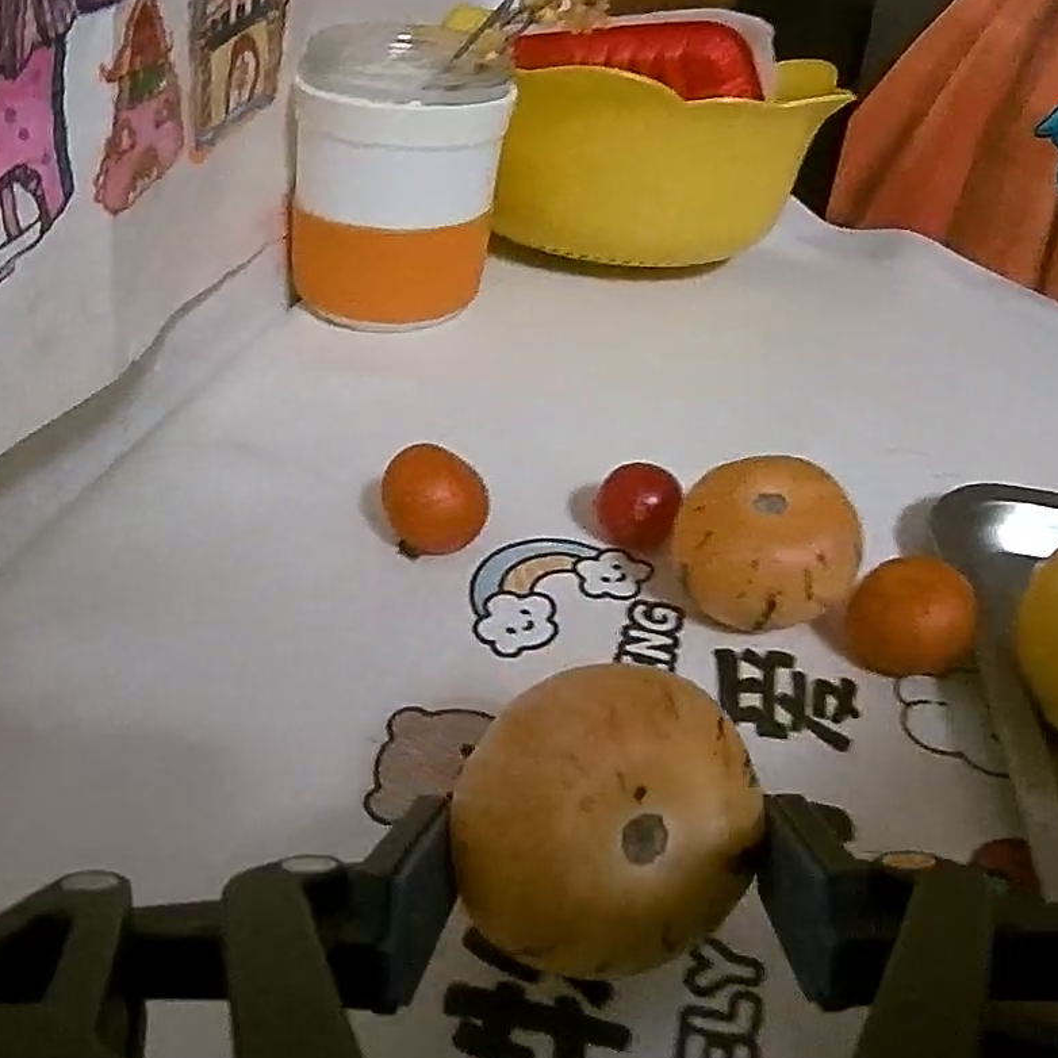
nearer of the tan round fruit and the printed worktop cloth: the tan round fruit
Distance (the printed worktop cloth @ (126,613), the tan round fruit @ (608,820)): 14.8cm
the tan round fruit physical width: 4.6cm
